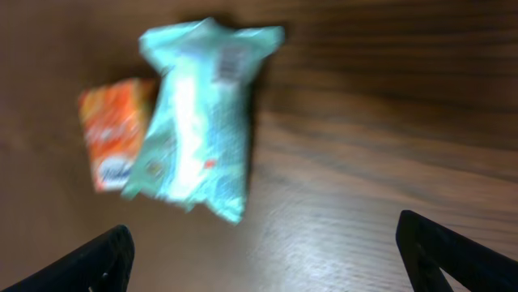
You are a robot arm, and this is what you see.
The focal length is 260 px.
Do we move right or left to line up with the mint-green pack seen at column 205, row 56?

Left

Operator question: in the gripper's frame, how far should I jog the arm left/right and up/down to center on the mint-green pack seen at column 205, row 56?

1.1 in to the left / 2.2 in up

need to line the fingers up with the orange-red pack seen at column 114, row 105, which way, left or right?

Left

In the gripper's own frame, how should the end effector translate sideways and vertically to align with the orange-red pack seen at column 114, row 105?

3.8 in to the left / 0.9 in up

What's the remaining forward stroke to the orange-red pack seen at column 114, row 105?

~3.9 in

